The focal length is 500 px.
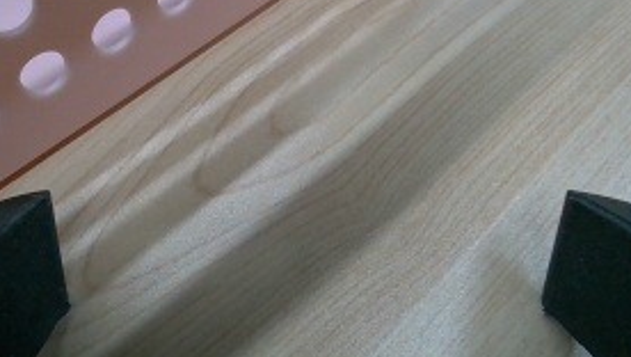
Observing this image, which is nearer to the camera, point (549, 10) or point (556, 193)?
point (556, 193)

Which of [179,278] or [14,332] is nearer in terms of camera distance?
[14,332]

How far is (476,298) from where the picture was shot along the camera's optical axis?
9.9cm

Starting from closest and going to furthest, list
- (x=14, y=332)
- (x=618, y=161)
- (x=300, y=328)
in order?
(x=14, y=332) → (x=300, y=328) → (x=618, y=161)

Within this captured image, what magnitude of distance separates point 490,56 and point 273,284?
0.078m

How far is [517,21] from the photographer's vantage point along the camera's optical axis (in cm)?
13.4

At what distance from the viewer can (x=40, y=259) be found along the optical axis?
74 millimetres

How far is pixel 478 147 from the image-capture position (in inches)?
4.53

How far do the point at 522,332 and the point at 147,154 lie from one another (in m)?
0.084

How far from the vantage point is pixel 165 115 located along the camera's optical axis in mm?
111

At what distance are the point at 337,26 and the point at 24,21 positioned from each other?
74 millimetres

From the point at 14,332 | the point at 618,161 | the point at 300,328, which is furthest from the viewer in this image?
the point at 618,161

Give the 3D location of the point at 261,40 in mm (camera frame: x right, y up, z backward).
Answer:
(-14, 34, -124)

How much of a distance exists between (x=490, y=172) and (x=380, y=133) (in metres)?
0.025

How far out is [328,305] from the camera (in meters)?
0.095

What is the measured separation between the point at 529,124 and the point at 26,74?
0.346ft

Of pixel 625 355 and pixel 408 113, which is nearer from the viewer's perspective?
pixel 625 355

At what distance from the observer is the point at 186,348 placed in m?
0.089

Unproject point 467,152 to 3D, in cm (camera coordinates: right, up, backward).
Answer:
(3.3, 0.6, -11.4)

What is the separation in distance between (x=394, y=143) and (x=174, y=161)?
4.9cm

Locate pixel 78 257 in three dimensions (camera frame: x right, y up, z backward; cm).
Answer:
(-4.8, -1.6, -9.4)

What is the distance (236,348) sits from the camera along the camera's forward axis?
3.54 inches

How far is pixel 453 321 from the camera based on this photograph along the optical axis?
0.097 meters
